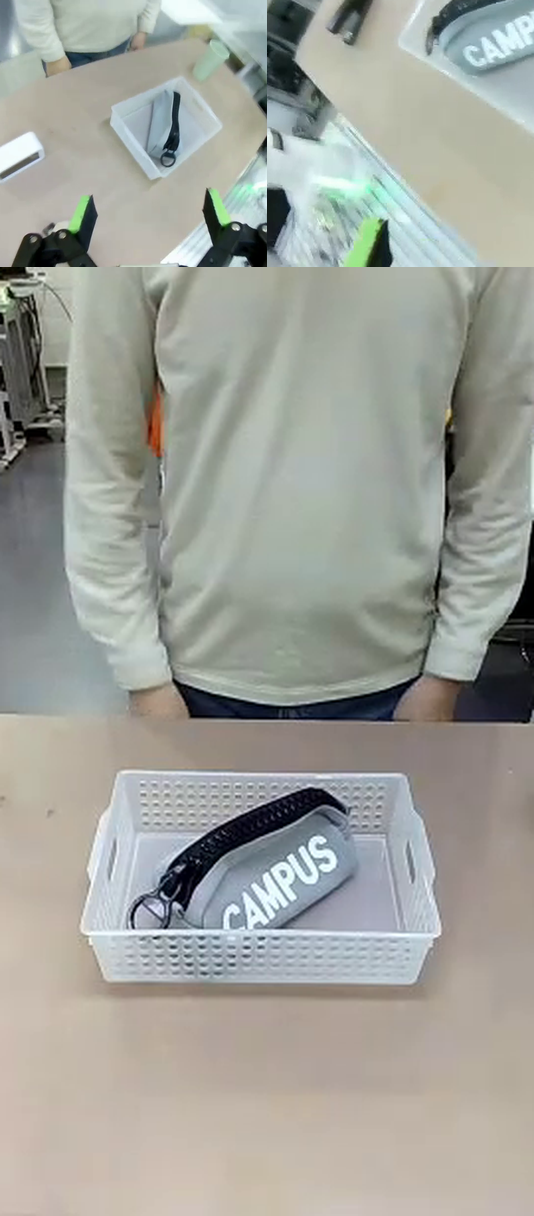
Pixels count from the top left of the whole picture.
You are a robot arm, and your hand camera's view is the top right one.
Depth of the surface at 497,0 from the viewer (inches)? A rough figure will do. Reply in plain English. From where the picture was taken, the surface at 497,0 is about 20 in away.
Which one is farther, camera-wise: the surface at 533,139 or the surface at 349,14? Reply in plain English. In terms of distance to the camera, between the surface at 533,139 and the surface at 349,14 the larger belongs to the surface at 349,14.
closer one? the surface at 273,26 / the surface at 531,125
Reply in plain English. Of the surface at 273,26 and the surface at 531,125, nearest the camera position is the surface at 531,125.
What's the camera's distance to the surface at 329,244 (inches)? A rough figure will do. Reply in plain English. From where the picture was taken, the surface at 329,244 is about 39 in away.
